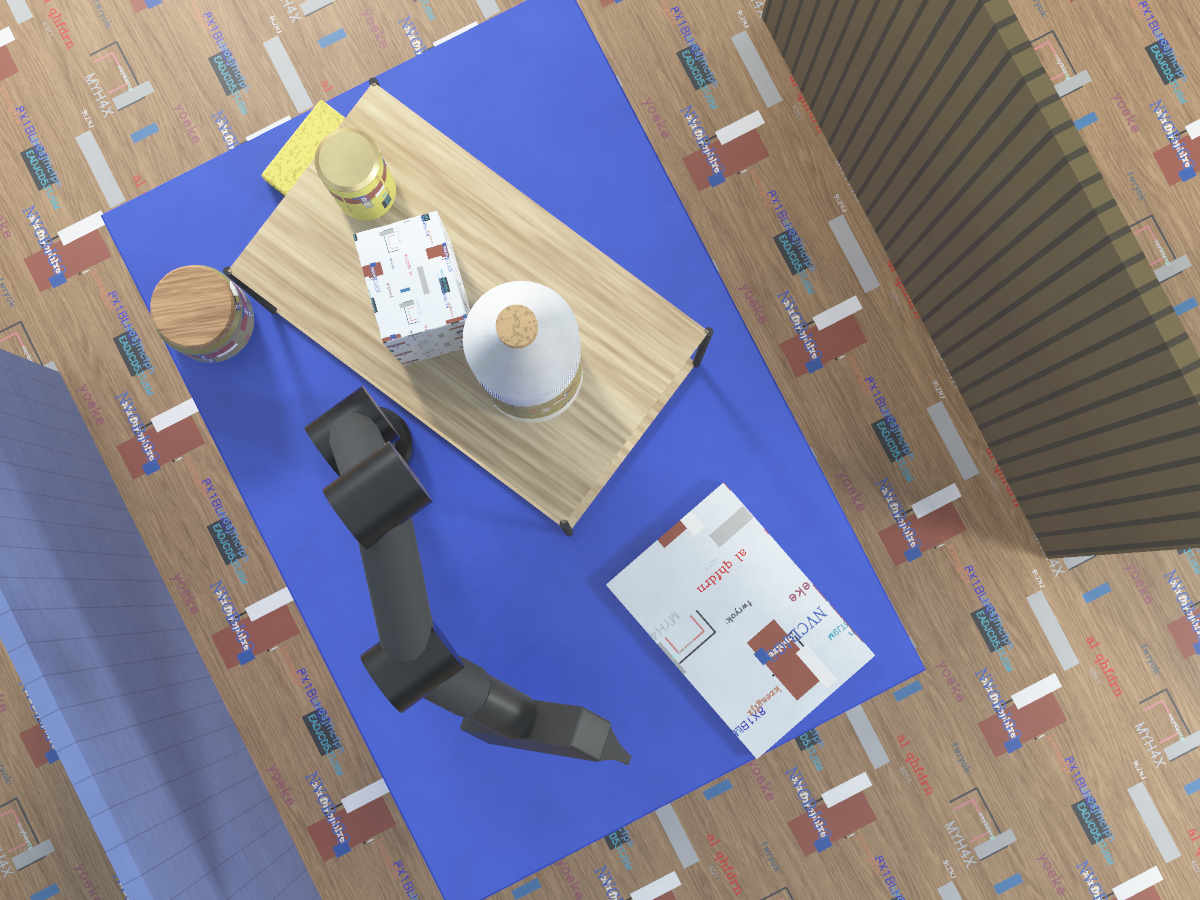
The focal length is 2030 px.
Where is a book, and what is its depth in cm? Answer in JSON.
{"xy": [740, 620], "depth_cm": 198.3}
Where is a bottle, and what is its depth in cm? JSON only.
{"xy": [525, 350], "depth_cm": 147.7}
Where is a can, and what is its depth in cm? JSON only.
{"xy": [355, 173], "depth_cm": 163.9}
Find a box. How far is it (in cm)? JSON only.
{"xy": [414, 287], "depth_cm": 160.7}
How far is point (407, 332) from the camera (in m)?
1.604
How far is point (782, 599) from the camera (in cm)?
198.4
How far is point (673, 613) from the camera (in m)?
1.983
